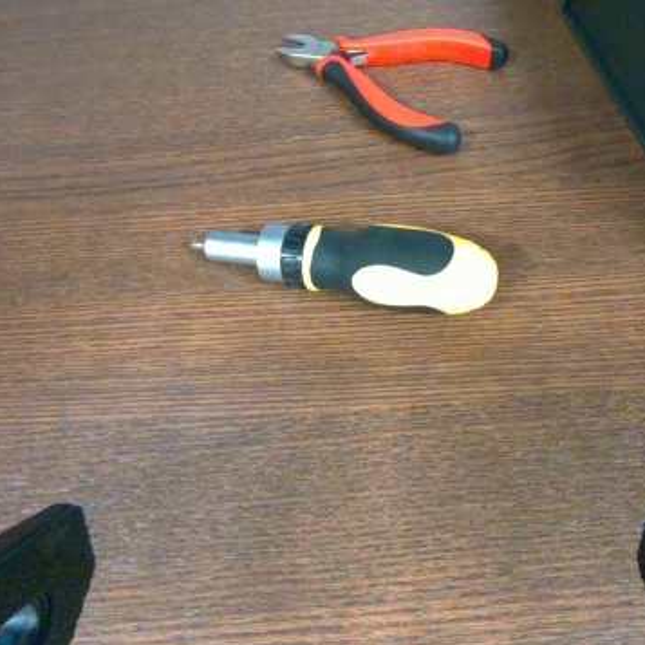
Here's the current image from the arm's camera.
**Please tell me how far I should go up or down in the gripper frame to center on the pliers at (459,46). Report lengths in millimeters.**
70 millimeters up

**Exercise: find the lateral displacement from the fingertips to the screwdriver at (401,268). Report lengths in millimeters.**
11 millimeters right

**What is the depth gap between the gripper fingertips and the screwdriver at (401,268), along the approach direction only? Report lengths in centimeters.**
11.5 centimeters

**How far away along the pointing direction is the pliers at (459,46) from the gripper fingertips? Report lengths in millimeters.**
237 millimeters

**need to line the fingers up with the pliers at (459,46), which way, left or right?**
right

